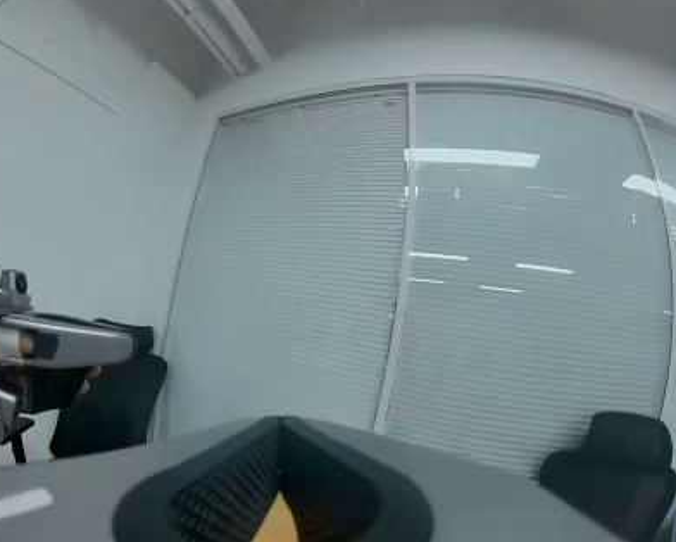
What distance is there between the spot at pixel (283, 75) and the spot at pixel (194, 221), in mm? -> It comes to 975 mm.
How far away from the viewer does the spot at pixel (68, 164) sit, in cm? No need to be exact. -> Roughly 79 cm.
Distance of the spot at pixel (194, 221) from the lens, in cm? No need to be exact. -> Roughly 122 cm from the viewpoint.
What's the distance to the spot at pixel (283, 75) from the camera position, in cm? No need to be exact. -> About 128 cm from the camera.
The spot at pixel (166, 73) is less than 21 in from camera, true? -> no
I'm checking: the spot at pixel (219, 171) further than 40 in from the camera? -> yes
